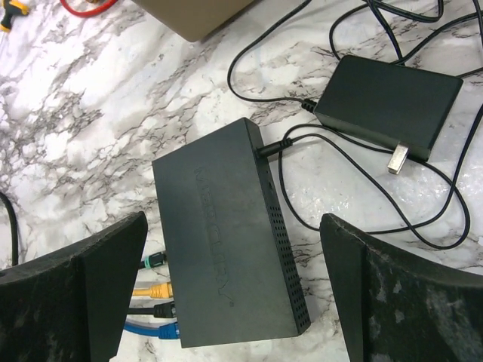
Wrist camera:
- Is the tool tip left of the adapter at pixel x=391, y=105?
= Yes.
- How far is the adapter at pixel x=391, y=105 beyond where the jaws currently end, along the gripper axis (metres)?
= 0.064
